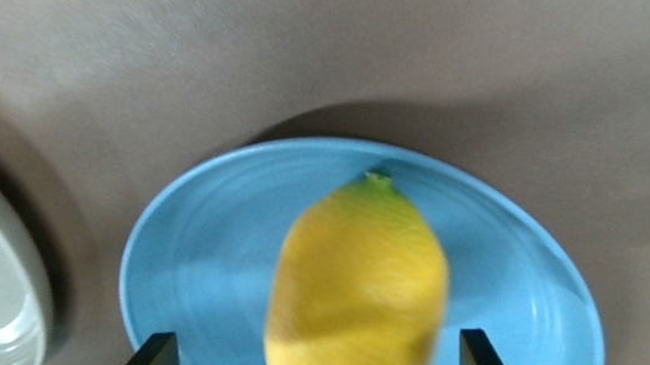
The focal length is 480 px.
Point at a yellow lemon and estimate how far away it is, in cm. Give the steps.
Pixel: (357, 297)
Endpoints: (272, 282), (443, 316)
Size in pixels = sqrt((443 - 272)^2 + (316 - 282)^2) = 174 px
Real size ≈ 6.0 cm
Depth = focal length * real size / size in pixels = 480 * 6.0 / 174 = 16.6 cm
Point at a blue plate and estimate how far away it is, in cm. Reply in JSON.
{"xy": [188, 259], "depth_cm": 21.9}
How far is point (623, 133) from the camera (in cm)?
16.9
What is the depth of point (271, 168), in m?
0.19
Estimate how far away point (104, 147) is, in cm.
21.9
